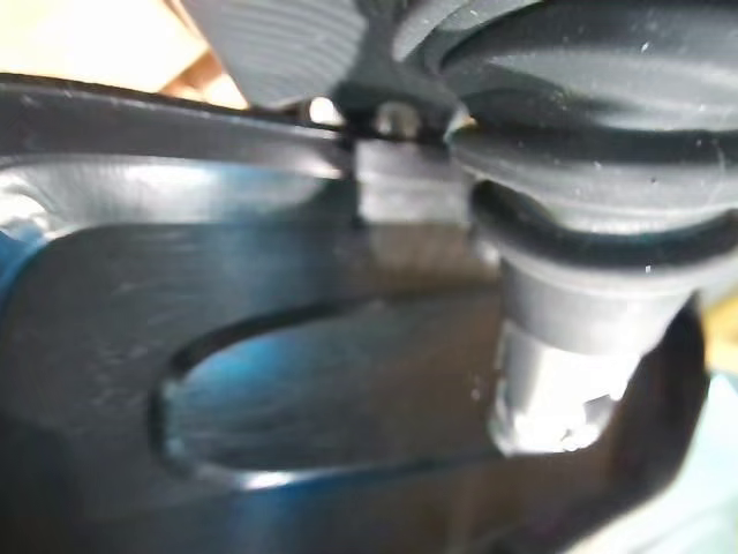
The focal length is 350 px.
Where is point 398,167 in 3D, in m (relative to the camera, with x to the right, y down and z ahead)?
(0.006, -0.043, 0.126)

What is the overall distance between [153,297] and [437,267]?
10.6cm

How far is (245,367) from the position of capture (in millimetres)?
128

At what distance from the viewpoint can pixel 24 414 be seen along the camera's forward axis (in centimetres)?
12.7

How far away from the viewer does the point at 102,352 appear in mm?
125

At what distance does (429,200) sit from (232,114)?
0.08m

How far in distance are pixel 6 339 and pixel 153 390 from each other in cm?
4.7

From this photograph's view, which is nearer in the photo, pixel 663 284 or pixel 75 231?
pixel 663 284

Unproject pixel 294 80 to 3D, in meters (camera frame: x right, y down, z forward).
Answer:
(-0.027, -0.064, 0.109)

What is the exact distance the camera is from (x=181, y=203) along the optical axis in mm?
119

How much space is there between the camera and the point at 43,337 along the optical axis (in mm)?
115

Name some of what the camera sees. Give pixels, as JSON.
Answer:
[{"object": "black housing", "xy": [290, 345]}]

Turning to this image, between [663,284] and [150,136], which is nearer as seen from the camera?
[663,284]

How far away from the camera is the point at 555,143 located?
0.06 meters

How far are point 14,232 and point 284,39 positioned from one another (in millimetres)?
109

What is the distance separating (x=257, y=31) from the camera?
8.7cm

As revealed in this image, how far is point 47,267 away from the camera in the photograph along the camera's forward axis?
112 mm
